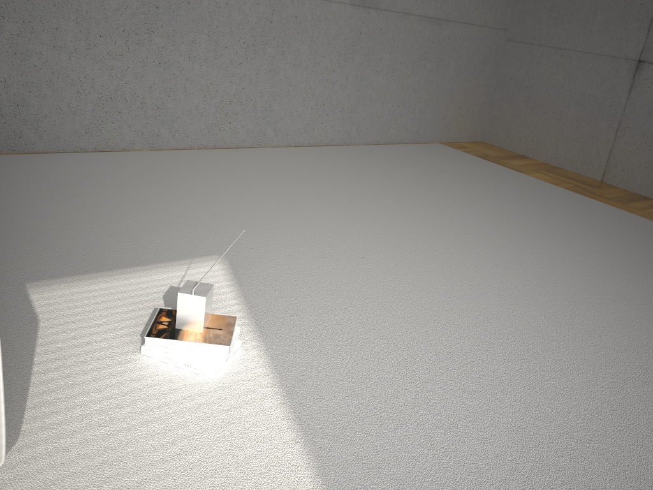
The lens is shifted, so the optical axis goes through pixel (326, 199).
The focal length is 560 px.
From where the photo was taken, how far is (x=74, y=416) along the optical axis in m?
1.51

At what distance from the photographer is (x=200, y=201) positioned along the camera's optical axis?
3194 millimetres

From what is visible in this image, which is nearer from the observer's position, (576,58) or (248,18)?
(248,18)

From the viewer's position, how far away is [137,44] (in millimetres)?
3727

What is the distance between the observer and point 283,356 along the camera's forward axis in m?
1.91

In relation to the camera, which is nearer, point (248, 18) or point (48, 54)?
point (48, 54)

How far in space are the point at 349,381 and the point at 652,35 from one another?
14.4 feet

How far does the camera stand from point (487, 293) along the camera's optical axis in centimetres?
260

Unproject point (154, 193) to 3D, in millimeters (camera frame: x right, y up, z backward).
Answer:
(-980, 35, -3203)

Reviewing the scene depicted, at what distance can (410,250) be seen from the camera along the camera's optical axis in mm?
2955

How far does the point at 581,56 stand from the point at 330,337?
171 inches

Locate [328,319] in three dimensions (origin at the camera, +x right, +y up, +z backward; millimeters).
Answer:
(6, -463, -2174)

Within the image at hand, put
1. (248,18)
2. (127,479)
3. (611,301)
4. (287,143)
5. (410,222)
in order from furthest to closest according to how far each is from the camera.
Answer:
1. (287,143)
2. (248,18)
3. (410,222)
4. (611,301)
5. (127,479)

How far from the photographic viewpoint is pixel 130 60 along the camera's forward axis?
3733mm

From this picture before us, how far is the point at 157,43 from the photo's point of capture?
150 inches

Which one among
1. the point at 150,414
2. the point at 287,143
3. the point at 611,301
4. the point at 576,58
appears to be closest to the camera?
the point at 150,414

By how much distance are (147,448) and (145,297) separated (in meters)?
0.77

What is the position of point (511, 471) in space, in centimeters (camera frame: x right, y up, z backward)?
(51, -75, -156)

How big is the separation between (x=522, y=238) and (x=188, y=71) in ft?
8.24

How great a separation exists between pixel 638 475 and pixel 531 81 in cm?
466

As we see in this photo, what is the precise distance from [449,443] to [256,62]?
10.8ft

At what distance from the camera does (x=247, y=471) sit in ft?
4.67

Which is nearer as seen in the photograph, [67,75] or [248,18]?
[67,75]
